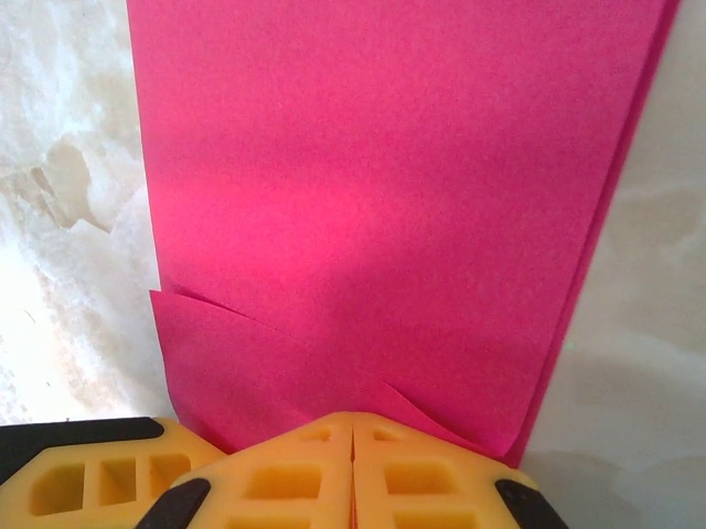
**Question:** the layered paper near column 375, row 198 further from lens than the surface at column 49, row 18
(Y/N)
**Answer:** N

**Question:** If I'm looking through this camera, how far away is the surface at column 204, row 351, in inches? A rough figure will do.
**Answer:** Somewhere near 5 in.

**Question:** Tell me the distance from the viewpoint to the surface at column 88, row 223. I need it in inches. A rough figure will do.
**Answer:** The depth is 5 in.

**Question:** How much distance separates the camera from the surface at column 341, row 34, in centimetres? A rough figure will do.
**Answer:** Maybe 7 cm.

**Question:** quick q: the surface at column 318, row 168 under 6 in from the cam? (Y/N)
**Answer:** Y

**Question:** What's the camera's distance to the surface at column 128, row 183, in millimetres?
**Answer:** Roughly 113 mm.

